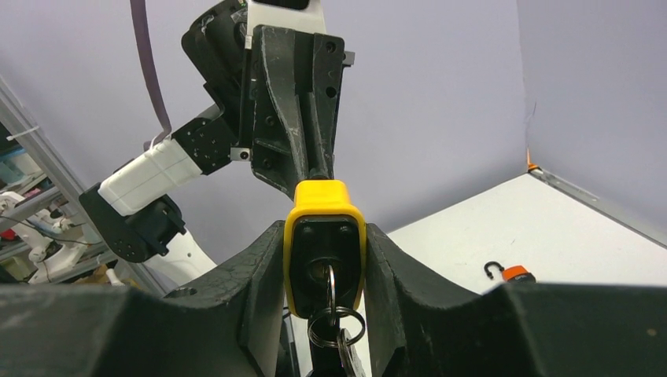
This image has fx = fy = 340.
**Question:** How much more distant than point (141, 76) is point (523, 121)?
(a) 0.256 meters (b) 0.079 meters (c) 0.142 meters
**Answer:** (a) 0.256 meters

**Question:** How far away does point (404, 48) sit from the point where this was shot?
(a) 0.278 meters (b) 0.171 meters (c) 0.453 meters (d) 0.737 meters
**Answer:** (d) 0.737 meters

**Question:** Which of point (512, 71) and point (565, 34) is at the front, depth-wise?
(a) point (565, 34) (b) point (512, 71)
**Answer:** (a) point (565, 34)

**Question:** How far is point (565, 34) located from point (222, 203)?
(a) 0.386 meters (b) 0.809 meters
**Answer:** (b) 0.809 meters

**Question:** Between point (460, 61) and point (512, 71), how far is it?
(a) 0.528 meters (b) 0.225 meters (c) 0.147 meters (d) 0.345 meters
**Answer:** (c) 0.147 meters

**Question:** How far apart are point (141, 76) and point (404, 48) in real space, point to point?
(a) 0.267 meters (b) 1.068 meters (c) 0.534 meters (d) 2.136 meters
**Answer:** (c) 0.534 meters

**Question:** Guess how far point (222, 203) is from the lens.
(a) 0.503 meters (b) 2.029 meters (c) 1.274 meters (d) 0.800 meters
**Answer:** (d) 0.800 meters

